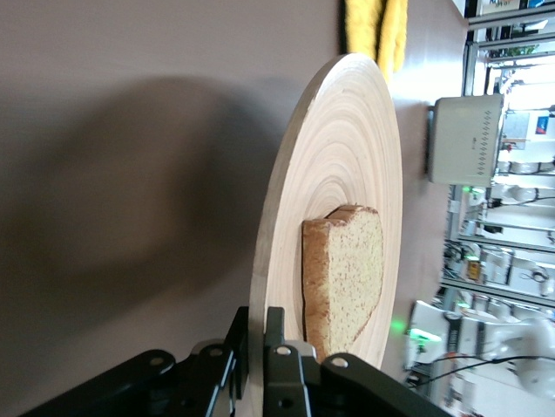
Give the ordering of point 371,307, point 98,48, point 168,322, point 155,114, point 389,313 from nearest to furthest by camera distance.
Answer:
point 98,48, point 155,114, point 168,322, point 371,307, point 389,313

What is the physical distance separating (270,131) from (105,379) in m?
0.257

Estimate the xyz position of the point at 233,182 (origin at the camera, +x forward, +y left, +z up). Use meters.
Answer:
(0.284, 0.037, 0.022)

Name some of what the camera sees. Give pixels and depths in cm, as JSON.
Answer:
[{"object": "toast", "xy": [347, 279], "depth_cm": 25.3}, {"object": "plate", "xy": [347, 156], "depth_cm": 27.4}]

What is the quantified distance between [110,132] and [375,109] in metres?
0.205

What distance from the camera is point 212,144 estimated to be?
25.9 cm

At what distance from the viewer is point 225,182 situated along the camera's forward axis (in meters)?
0.276

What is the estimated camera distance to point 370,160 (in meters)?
0.308

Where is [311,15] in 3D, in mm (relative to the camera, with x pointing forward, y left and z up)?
(359, -36, 206)

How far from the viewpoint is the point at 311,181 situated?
0.230 metres

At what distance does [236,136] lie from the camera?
28.1 centimetres

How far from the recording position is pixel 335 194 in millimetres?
269

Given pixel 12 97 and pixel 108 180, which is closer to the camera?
pixel 12 97

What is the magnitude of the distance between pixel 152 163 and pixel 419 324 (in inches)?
42.51

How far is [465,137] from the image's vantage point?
2.969ft

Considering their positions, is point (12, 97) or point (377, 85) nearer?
point (12, 97)

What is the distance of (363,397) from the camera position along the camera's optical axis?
0.313ft

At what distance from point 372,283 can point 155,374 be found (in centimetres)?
23.3
